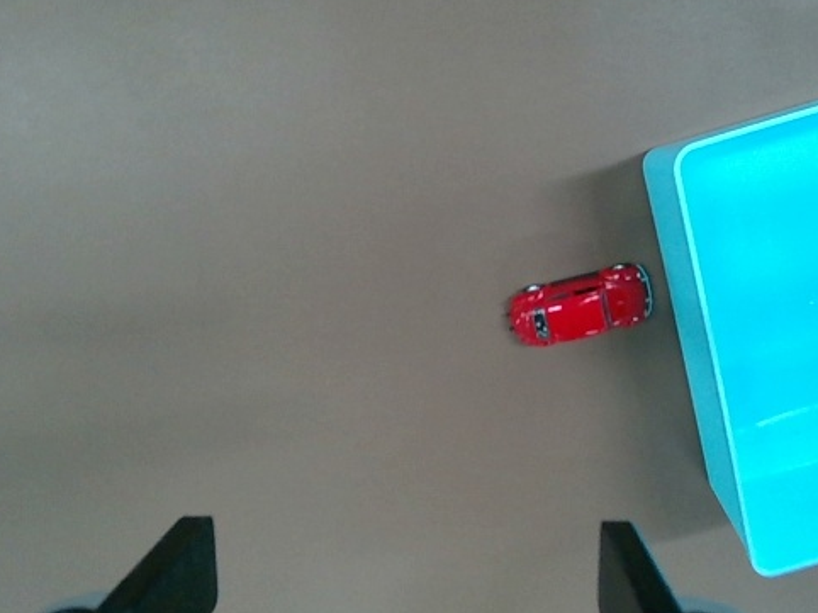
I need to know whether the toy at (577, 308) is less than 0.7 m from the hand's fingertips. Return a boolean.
True
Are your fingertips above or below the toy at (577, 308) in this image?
Below
